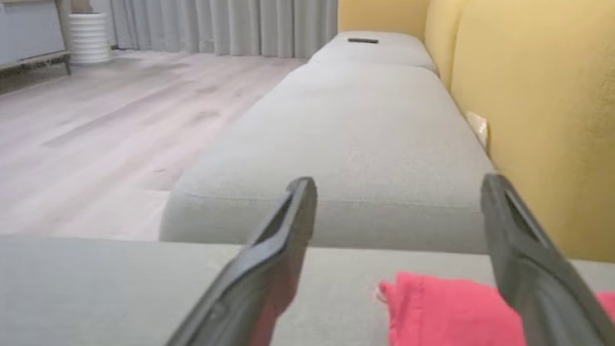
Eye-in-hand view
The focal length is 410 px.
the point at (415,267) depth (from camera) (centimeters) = 41.2
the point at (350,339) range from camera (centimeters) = 31.5
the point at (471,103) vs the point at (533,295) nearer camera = point at (533,295)
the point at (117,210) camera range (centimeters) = 131.8
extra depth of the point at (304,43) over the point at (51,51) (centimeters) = 87.6
